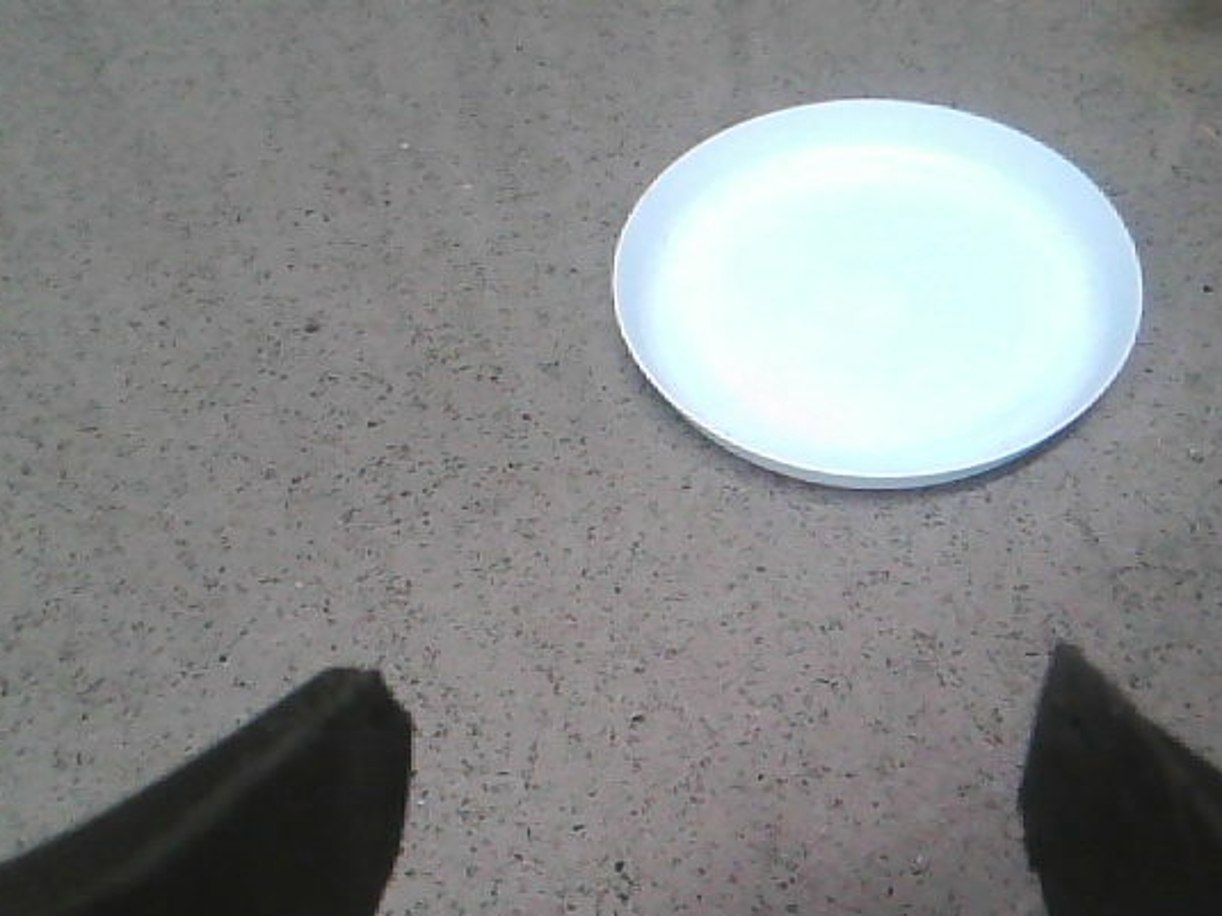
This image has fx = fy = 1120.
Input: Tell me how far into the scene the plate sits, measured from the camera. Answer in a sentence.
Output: The camera sees the plate at a depth of 40.5 cm.
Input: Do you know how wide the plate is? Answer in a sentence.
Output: The plate is approximately 18.0 cm in width.
